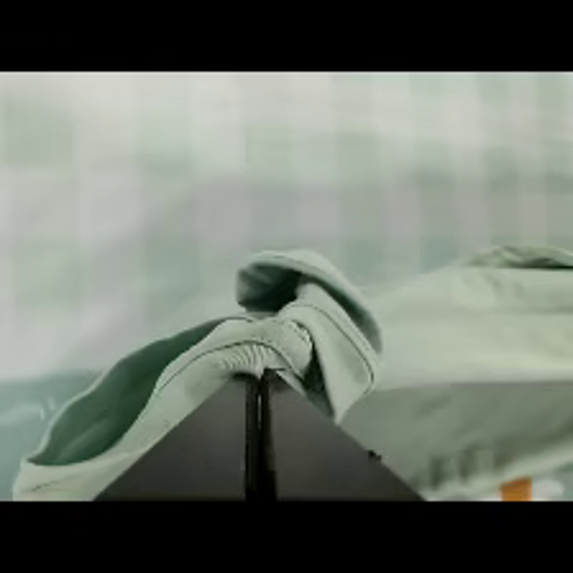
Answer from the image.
Which of point (405,116) and point (234,180) is at the greater distance from the camera? Answer: Point (405,116)
So how far is point (441,236) from point (505,113)? No need to be exact. Answer: Around 6 inches
Range to point (441,236)? No need to be exact. Answer: Around 20 inches
What distance separates point (124,172) from point (52,372)? No need to be exact. Answer: Around 5 inches
Checking: how far is point (52,272) from my camera right now? No need to be exact. Answer: Around 14 inches
